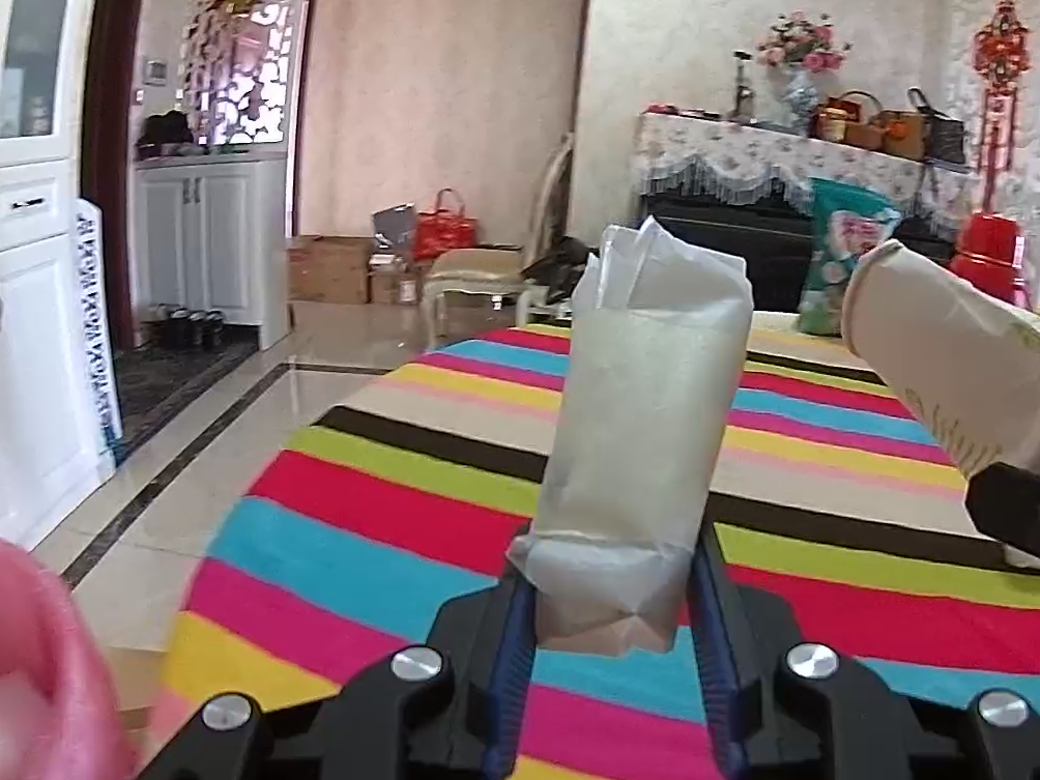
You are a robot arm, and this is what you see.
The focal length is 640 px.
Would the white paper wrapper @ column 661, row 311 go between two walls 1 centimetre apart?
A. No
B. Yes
A
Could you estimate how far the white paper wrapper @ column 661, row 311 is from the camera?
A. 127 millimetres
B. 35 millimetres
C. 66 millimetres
A
